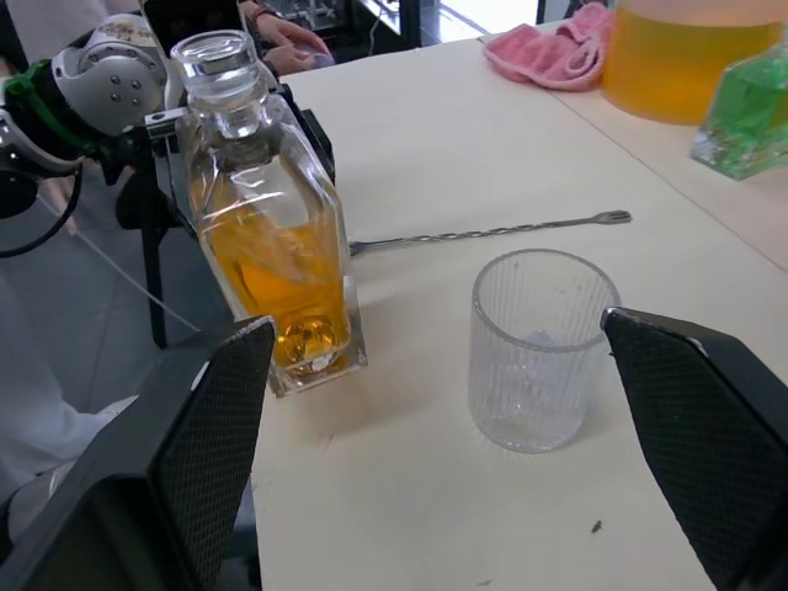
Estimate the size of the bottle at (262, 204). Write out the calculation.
Physical size ≈ 15.9 cm
Edge pixels: (196, 36), (330, 375)
Size in the image = √((330 − 196)² + (375 − 36)²) = 365 px
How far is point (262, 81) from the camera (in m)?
0.20
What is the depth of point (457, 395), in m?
0.30
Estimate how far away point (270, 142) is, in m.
0.20
